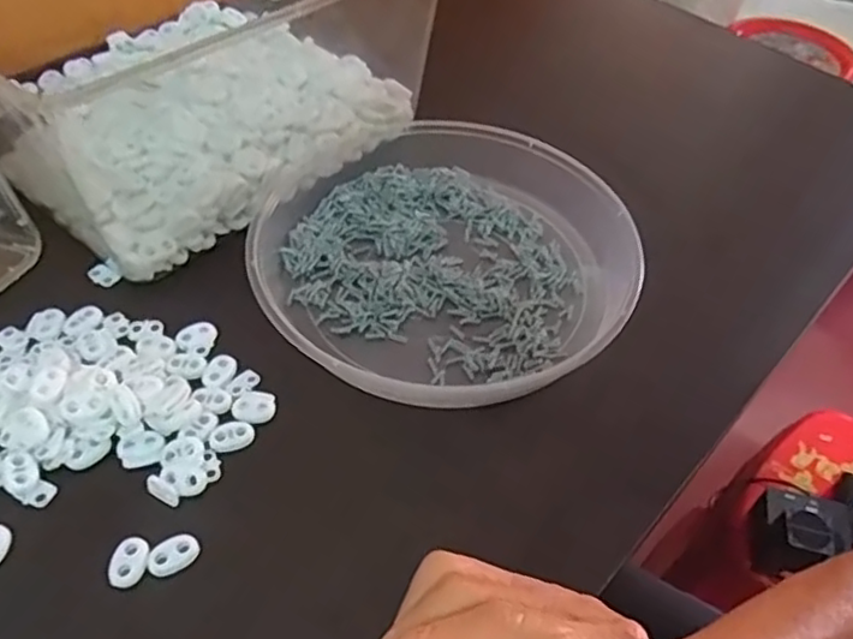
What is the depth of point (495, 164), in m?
0.436
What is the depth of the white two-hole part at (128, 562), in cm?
33.1
